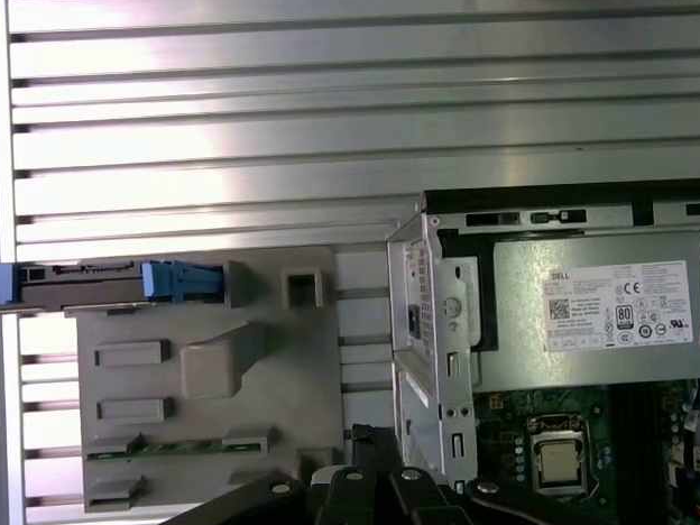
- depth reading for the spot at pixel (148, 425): 36.3 centimetres
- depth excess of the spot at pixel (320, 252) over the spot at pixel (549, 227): 16.0 centimetres
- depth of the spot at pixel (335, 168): 38.7 centimetres
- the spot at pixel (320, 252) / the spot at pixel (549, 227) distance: 20.2 centimetres
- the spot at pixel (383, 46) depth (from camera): 39.3 centimetres
